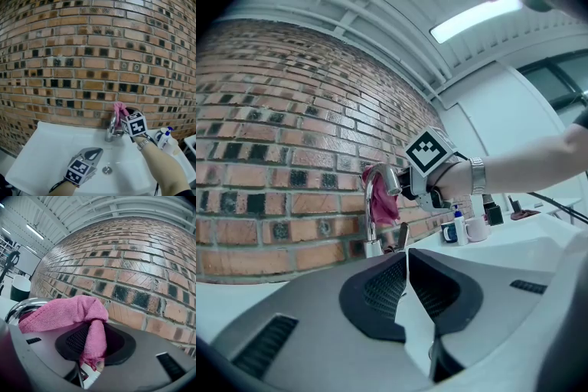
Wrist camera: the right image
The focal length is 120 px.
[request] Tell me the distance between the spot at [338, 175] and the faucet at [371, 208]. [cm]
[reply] 14.9 cm
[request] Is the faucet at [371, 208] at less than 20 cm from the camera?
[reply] nope
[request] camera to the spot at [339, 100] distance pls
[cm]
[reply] 37.7 cm
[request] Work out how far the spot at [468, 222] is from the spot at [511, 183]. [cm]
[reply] 32.5 cm
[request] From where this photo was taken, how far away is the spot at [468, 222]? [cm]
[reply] 40.6 cm
